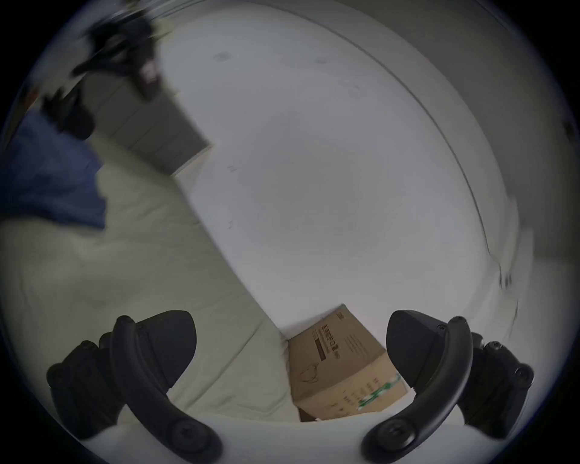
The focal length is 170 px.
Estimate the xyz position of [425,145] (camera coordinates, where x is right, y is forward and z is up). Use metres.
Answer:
(1.469, 1.313, 0.940)

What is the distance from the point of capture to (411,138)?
129.1cm

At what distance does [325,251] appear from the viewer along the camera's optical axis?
3.850 ft

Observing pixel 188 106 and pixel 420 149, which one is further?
pixel 420 149

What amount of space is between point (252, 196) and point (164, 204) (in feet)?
1.911

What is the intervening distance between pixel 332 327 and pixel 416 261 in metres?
0.936

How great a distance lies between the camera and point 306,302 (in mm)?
1155

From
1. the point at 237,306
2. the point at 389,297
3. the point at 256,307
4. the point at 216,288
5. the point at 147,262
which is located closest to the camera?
the point at 147,262

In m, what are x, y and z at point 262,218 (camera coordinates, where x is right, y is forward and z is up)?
(-0.186, 1.141, 0.091)

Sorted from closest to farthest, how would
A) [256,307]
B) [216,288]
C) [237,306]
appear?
[216,288] < [237,306] < [256,307]

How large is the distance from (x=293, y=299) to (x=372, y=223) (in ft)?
2.673

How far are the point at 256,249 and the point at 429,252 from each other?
1521 mm

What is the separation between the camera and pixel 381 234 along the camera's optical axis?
1.211 metres

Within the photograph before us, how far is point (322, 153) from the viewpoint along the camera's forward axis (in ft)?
3.903

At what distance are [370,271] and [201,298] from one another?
113.7 centimetres

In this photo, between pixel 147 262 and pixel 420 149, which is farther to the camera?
pixel 420 149

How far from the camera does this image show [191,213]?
3.260ft

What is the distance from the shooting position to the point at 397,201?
1.234 m

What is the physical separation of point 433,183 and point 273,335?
196.1cm

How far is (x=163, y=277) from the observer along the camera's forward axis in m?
0.435

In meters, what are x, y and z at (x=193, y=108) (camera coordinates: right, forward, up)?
(-0.844, 1.093, 1.084)

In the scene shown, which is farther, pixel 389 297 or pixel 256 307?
pixel 389 297

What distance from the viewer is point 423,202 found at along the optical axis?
4.129 feet
